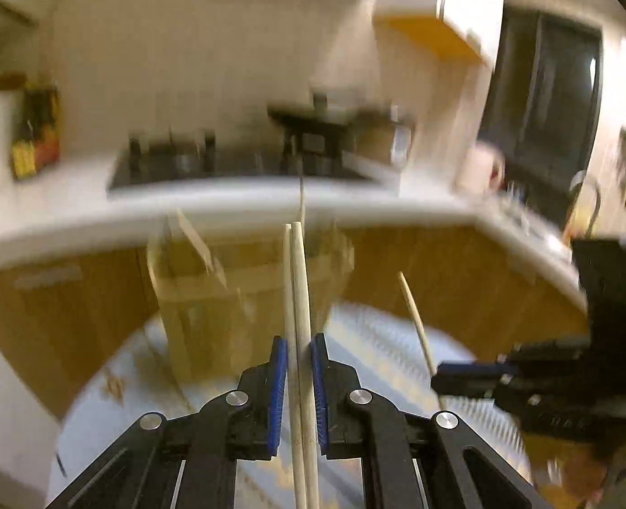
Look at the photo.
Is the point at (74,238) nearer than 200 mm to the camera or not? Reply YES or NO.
NO.

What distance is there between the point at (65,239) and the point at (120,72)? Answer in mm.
Approx. 679 mm.

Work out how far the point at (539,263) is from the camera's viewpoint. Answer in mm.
Approx. 728 mm.

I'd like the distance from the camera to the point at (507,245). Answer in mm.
Approx. 819 mm.

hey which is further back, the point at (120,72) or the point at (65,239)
The point at (120,72).

